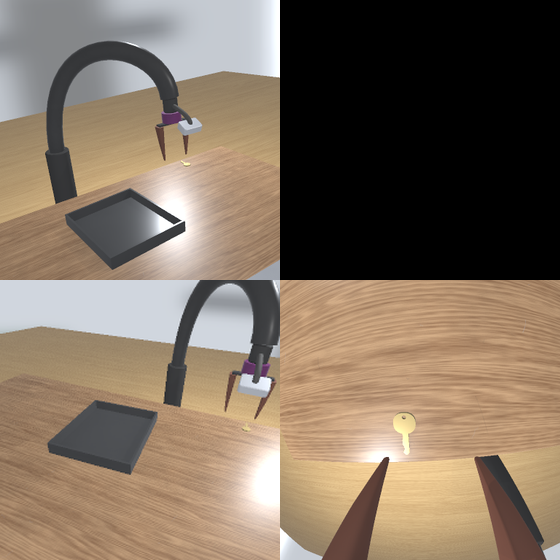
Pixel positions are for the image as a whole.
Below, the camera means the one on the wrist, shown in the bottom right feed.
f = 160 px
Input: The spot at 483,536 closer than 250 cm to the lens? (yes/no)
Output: Yes
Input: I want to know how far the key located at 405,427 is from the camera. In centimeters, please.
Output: 15
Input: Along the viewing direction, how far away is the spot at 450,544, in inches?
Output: 65
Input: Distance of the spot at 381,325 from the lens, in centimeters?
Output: 12
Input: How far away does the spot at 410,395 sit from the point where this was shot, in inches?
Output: 6
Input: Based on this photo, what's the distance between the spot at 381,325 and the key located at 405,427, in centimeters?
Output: 10
